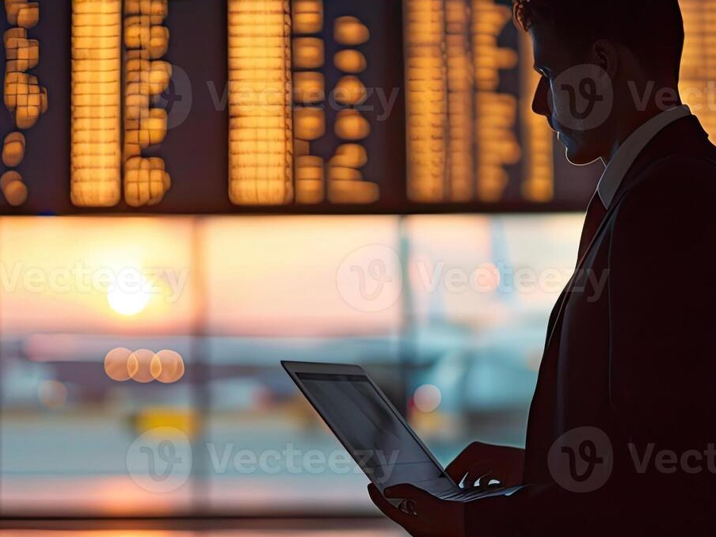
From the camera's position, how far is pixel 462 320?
394 inches

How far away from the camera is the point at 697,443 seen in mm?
922

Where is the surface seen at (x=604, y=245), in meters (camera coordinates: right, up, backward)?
(0.20, 0.02, -1.04)

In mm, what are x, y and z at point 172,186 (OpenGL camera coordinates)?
(-947, 418, -6542)

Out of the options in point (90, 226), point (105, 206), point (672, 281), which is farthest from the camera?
point (90, 226)

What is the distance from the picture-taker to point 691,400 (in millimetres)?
920

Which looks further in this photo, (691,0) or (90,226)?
(90,226)

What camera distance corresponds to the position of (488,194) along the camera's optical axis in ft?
21.7

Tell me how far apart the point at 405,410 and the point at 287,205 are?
2.93 meters

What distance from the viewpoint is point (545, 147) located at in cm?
673

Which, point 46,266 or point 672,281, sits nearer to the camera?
point 672,281

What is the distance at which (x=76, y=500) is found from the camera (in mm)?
15346

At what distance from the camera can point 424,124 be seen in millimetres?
6635

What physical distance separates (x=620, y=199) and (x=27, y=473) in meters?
22.2

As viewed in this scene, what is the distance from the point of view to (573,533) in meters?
0.96

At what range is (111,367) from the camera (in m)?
38.5

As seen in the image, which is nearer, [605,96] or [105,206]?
[605,96]

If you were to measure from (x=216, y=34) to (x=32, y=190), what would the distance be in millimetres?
1250

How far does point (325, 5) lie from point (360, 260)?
268 centimetres

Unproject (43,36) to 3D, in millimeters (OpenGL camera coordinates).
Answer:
(-1579, 1165, -6436)

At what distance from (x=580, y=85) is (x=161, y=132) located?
558 centimetres

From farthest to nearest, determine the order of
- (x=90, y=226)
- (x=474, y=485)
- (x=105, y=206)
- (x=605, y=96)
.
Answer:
(x=90, y=226) > (x=105, y=206) > (x=474, y=485) > (x=605, y=96)

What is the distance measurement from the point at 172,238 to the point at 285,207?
2.86 m
